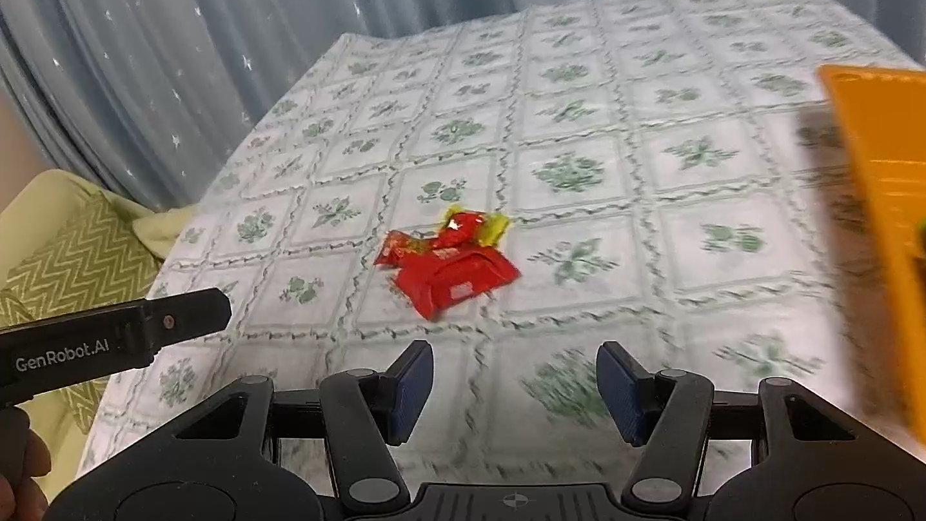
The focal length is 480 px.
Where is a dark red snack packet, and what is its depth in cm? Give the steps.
Location: (438, 280)
Edge pixels: (405, 294), (497, 251)
Size in the image = √((497 − 405)² + (294 − 251)²) = 102 px
Physical size ≈ 6.3 cm
Depth = focal length × physical size / size in the image = 480 × 6.3 / 102 = 29.6 cm
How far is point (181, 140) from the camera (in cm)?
94.5
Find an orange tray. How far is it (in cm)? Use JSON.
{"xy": [911, 166], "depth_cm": 26.5}
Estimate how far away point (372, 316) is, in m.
0.30
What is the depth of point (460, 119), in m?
0.46
